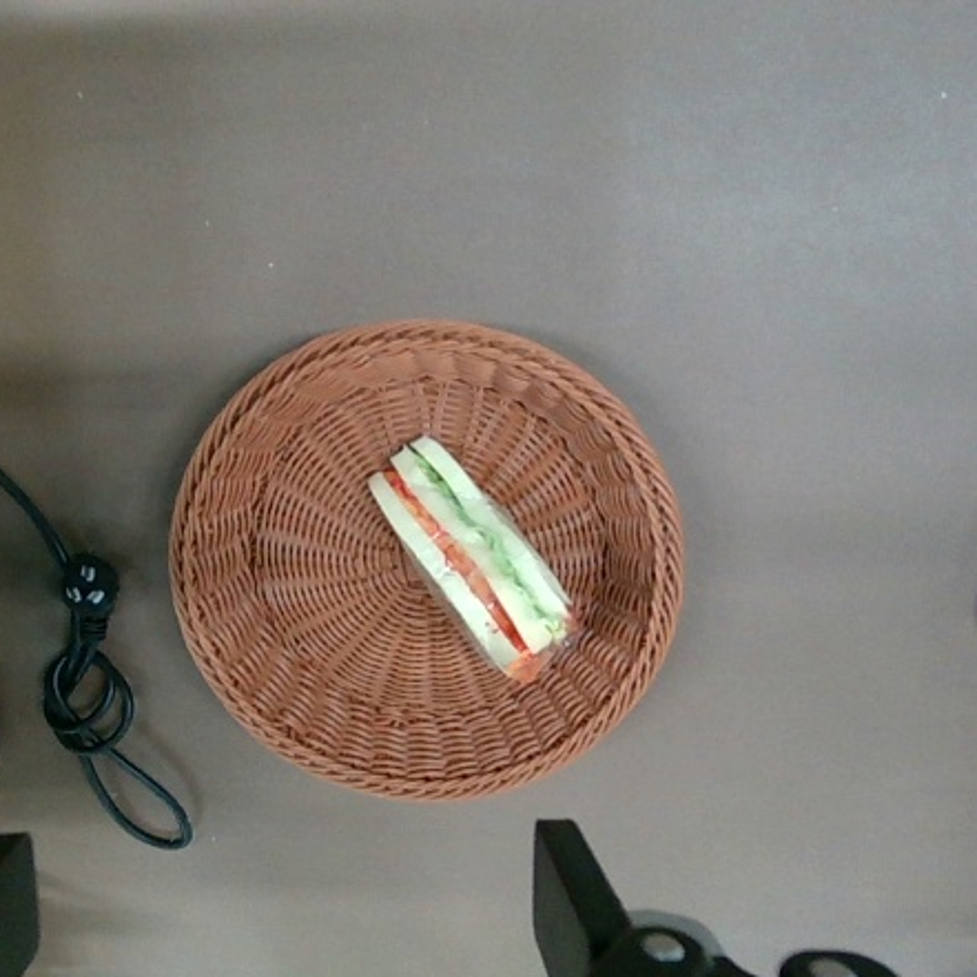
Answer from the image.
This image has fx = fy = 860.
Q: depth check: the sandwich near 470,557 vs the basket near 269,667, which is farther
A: the basket
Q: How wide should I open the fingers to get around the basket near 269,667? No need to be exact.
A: 29 cm
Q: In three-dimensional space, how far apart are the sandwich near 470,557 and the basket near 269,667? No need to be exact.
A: 17 cm
